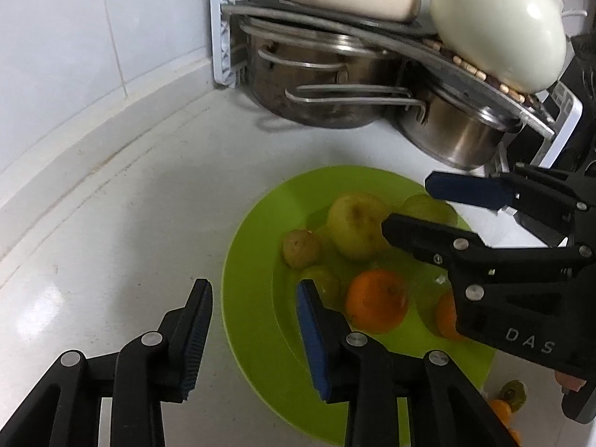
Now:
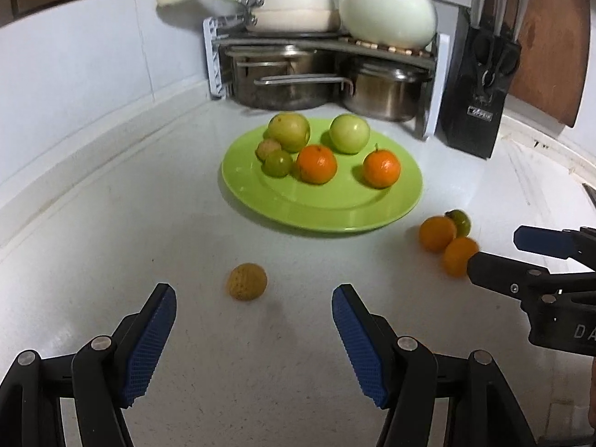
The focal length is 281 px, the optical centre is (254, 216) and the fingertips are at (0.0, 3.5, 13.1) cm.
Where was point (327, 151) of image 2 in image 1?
[399, 288]
